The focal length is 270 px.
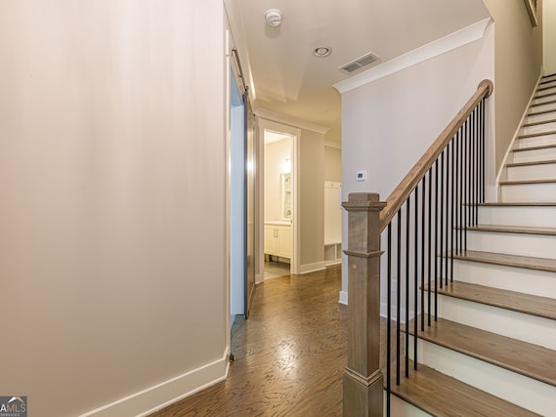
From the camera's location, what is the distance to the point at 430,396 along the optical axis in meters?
1.23

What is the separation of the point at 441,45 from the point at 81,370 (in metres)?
3.59

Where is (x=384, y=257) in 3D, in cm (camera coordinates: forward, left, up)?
(277, -109, -50)

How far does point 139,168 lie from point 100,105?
350 mm

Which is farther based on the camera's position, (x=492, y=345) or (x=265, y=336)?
(x=265, y=336)

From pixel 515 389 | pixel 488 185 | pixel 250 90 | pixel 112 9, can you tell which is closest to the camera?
pixel 515 389

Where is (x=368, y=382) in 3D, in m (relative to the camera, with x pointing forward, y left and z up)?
(1.10, -0.37, -0.71)

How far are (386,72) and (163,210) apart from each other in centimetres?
270

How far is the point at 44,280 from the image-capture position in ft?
4.00

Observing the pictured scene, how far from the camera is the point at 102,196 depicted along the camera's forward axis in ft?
4.52

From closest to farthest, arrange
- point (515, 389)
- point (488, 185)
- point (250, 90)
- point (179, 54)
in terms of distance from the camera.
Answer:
1. point (515, 389)
2. point (179, 54)
3. point (488, 185)
4. point (250, 90)

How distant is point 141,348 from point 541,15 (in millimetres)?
6822

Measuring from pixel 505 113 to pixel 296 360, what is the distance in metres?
2.84

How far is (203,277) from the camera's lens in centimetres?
176

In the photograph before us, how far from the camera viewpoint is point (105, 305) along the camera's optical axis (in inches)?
54.6

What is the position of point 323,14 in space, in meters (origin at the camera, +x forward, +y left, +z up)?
(2.15, -0.37, 1.55)

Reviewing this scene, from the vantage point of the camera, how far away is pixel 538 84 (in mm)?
3757

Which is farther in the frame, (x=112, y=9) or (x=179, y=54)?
(x=179, y=54)

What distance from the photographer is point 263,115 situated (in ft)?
13.6

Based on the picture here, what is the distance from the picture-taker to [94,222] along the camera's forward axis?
1.35 m

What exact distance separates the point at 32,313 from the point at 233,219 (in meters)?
1.97

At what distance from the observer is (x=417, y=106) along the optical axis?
2704mm

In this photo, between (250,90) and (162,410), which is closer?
(162,410)
